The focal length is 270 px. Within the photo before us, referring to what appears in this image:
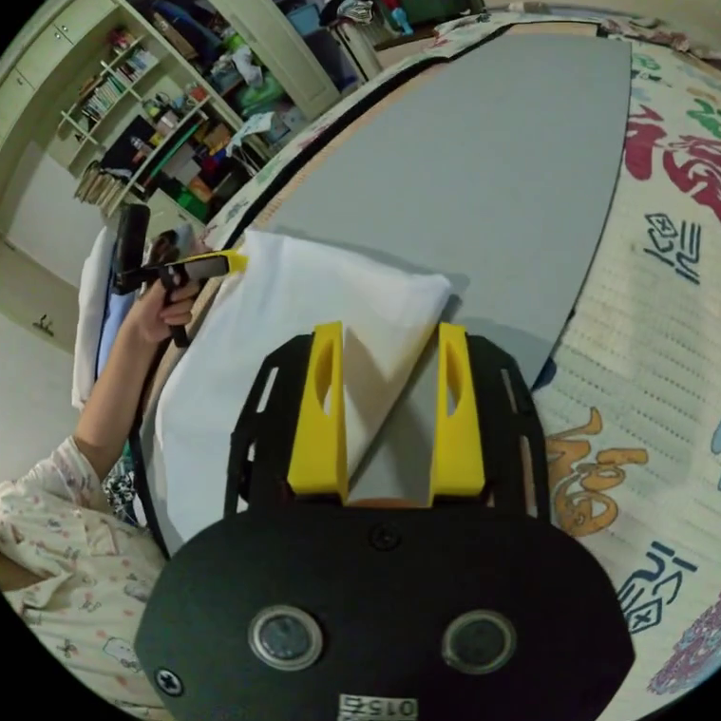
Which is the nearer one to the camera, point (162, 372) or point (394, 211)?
point (394, 211)

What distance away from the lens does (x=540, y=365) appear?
220 mm

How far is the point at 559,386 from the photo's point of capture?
20.5cm

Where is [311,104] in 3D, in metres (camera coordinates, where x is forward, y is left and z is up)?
(2.563, 0.794, 3.417)

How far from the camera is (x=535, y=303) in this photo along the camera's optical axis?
0.776 ft

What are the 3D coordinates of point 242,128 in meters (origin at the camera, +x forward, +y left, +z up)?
(2.095, 1.388, 2.457)

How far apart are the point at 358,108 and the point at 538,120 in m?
0.66

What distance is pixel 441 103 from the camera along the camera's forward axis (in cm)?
46.4

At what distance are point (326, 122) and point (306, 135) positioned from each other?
10.6 centimetres

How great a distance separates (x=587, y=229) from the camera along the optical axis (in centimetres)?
21.6

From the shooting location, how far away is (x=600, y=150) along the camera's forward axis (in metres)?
0.22

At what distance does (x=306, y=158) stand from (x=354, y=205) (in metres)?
0.45

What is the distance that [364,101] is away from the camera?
0.67 meters

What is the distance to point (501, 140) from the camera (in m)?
0.32

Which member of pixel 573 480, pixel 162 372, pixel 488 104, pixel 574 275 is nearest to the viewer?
pixel 573 480

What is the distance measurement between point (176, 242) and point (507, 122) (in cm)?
103.8

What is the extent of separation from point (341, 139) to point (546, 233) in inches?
28.20

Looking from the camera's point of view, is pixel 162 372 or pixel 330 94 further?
pixel 330 94

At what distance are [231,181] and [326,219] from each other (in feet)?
13.06

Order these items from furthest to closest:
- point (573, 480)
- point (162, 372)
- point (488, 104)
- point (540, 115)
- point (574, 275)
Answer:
point (162, 372)
point (488, 104)
point (540, 115)
point (574, 275)
point (573, 480)

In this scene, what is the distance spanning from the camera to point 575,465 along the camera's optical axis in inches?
7.08

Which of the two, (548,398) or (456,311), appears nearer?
(548,398)

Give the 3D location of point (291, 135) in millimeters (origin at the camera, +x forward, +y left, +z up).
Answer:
(2813, 1054, 3028)
